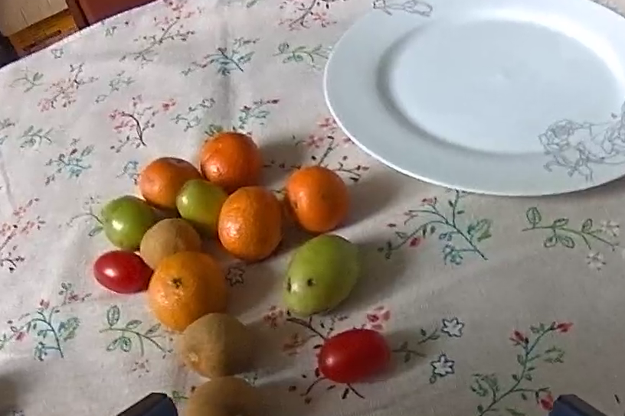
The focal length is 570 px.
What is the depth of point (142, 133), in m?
0.336
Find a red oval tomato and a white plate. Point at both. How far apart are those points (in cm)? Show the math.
Red oval tomato: pixel (358, 353), depth ≈ 21.0 cm
White plate: pixel (477, 88), depth ≈ 30.8 cm
Gap across the image ≈ 14.9 cm
Depth gap = 30.8 - 21.0 = 9.8 cm
Straight-line distance = √(gap across the image² + depth gap²) = √(14.9² + 9.8²) = 17.8 cm
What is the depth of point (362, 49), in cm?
33.3
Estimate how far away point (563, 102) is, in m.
0.293
